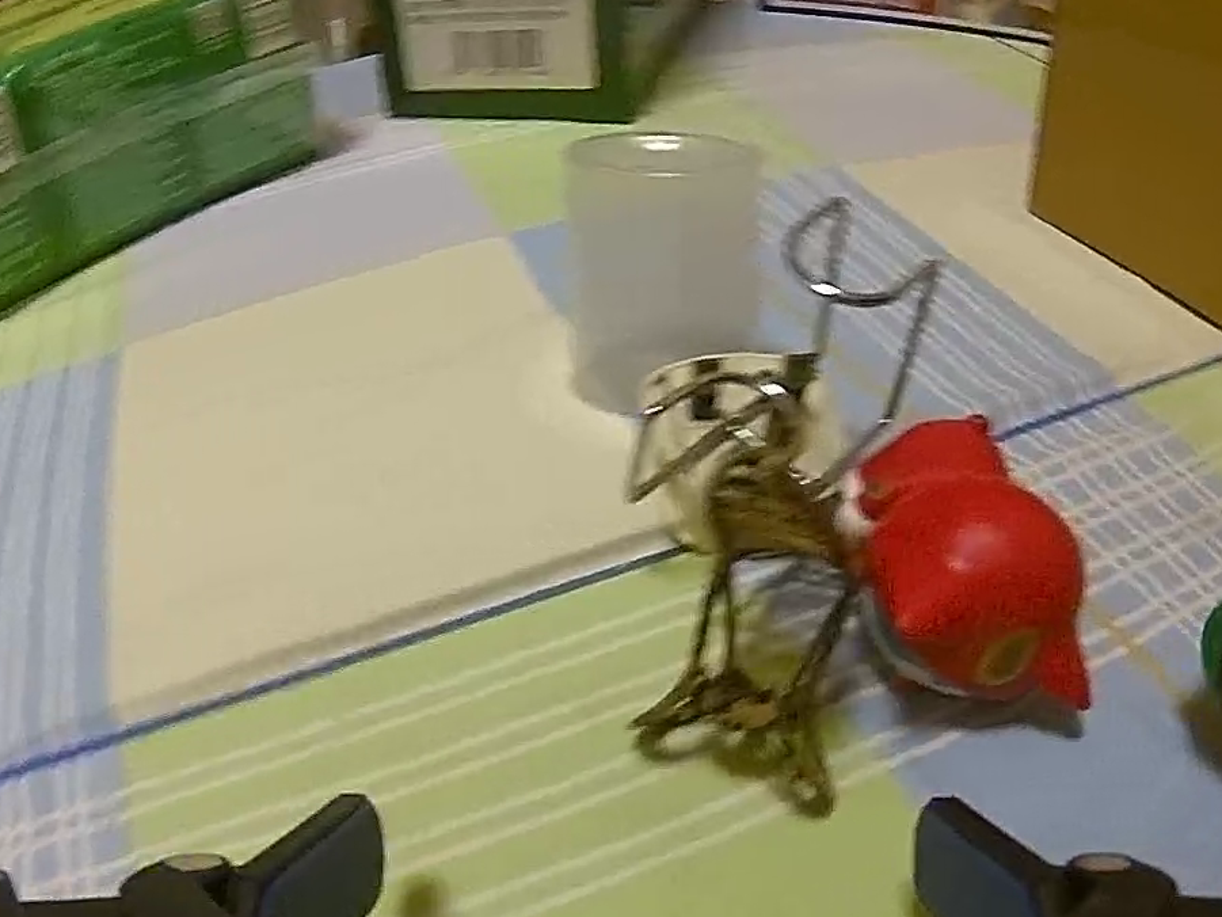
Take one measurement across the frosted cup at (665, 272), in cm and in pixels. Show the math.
Physical size ≈ 4.8 cm
Edges: (575, 272), (758, 272)
Size in the image = 758 - 575 = 183 px
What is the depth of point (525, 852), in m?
0.184
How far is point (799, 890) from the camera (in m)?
0.177
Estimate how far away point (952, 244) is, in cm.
35.6
